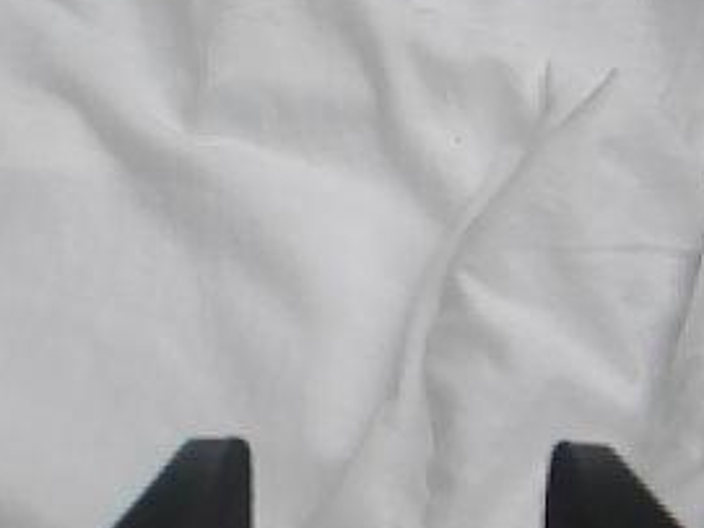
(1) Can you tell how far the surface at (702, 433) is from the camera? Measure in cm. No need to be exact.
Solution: 34
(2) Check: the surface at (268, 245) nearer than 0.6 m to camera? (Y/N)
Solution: Y
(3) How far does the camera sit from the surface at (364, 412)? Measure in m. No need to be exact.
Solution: 0.35
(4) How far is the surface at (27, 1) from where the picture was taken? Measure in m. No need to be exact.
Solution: 0.42
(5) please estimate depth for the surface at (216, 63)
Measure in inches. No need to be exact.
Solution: 16
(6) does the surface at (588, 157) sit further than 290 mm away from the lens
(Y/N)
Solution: Y
